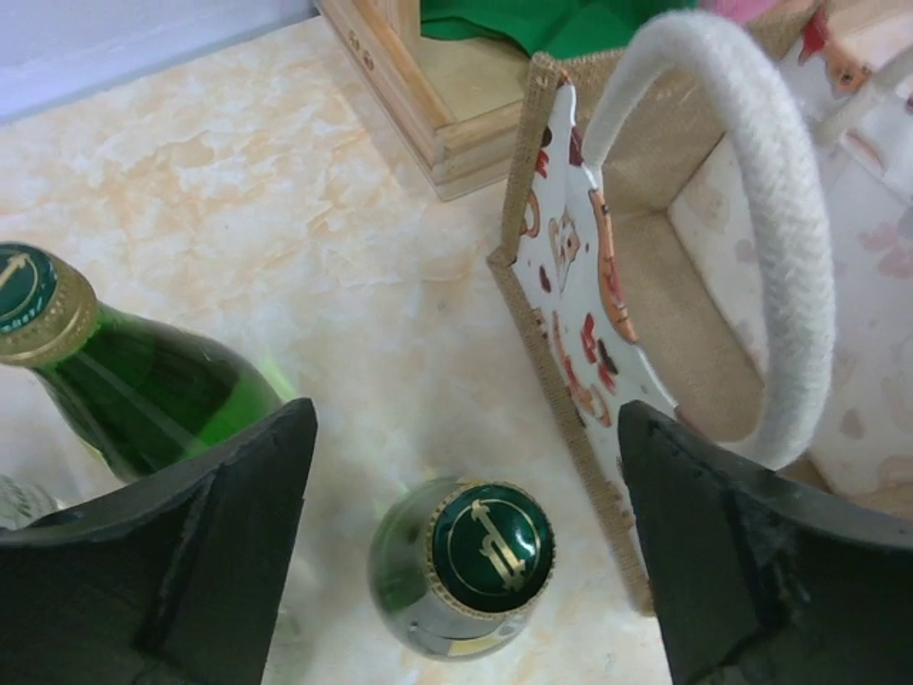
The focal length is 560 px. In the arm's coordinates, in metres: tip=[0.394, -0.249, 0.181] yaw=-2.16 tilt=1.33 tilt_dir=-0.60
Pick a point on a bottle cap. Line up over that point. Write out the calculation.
Bottle cap: at (490, 541)
Where the gripper would land: (457, 515)
Offset right in the picture: about 0.004 m
Offset up in the picture: about -0.035 m
Picture right, in the arm's axes = (cos(yaw), sin(yaw)) = (cos(-2.16), sin(-2.16)) = (-0.556, -0.831)
Picture up, in the arm's axes = (-sin(yaw), cos(yaw)) = (0.831, -0.556)
Move = offset right * picture right + offset up * picture up = 0.004 * (-0.556, -0.831) + (-0.035) * (0.831, -0.556) = (-0.031, 0.016) m
Goal = tip + move = (0.394, -0.249) + (-0.031, 0.016) = (0.363, -0.233) m
Distance to move = sqrt((-0.031)^2 + 0.016^2) = 0.035 m
Lined up to begin with (within 0.02 m)? 0.035 >= 0.02, so no
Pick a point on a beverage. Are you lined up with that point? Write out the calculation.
Beverage: at (461, 562)
Where the gripper would land: (457, 515)
Offset right in the picture: about -0.001 m
Offset up in the picture: about -0.039 m
Picture right, in the arm's axes = (cos(yaw), sin(yaw)) = (cos(-2.16), sin(-2.16)) = (-0.556, -0.831)
Picture up, in the arm's axes = (-sin(yaw), cos(yaw)) = (0.831, -0.556)
Move = offset right * picture right + offset up * picture up = -0.001 * (-0.556, -0.831) + (-0.039) * (0.831, -0.556) = (-0.032, 0.023) m
Goal = tip + move = (0.394, -0.249) + (-0.032, 0.023) = (0.362, -0.226) m
Distance to move = sqrt((-0.032)^2 + 0.023^2) = 0.039 m
Lined up (within 0.02 m)? 0.039 >= 0.02, so no
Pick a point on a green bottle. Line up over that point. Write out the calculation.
Green bottle: at (150, 393)
Where the gripper would land: (457, 515)
Offset right in the picture: about -0.096 m
Offset up in the picture: about 0.012 m
Picture right, in the arm's axes = (cos(yaw), sin(yaw)) = (cos(-2.16), sin(-2.16)) = (-0.556, -0.831)
Picture up, in the arm's axes = (-sin(yaw), cos(yaw)) = (0.831, -0.556)
Move = offset right * picture right + offset up * picture up = -0.096 * (-0.556, -0.831) + 0.012 * (0.831, -0.556) = (0.063, 0.073) m
Goal = tip + move = (0.394, -0.249) + (0.063, 0.073) = (0.457, -0.176) m
Distance to move = sqrt(0.063^2 + 0.073^2) = 0.096 m
Lined up to begin with (within 0.02 m)? 0.096 >= 0.02, so no
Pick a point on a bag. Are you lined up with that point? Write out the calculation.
Bag: at (562, 263)
Where the gripper would land: (457, 515)
Offset right in the picture: about 0.043 m
Offset up in the picture: about 0.087 m
Picture right, in the arm's axes = (cos(yaw), sin(yaw)) = (cos(-2.16), sin(-2.16)) = (-0.556, -0.831)
Picture up, in the arm's axes = (-sin(yaw), cos(yaw)) = (0.831, -0.556)
Move = offset right * picture right + offset up * picture up = 0.043 * (-0.556, -0.831) + 0.087 * (0.831, -0.556) = (0.048, -0.084) m
Goal = tip + move = (0.394, -0.249) + (0.048, -0.084) = (0.442, -0.333) m
Distance to move = sqrt(0.048^2 + (-0.084)^2) = 0.097 m
Lined up (within 0.02 m)? 0.097 >= 0.02, so no
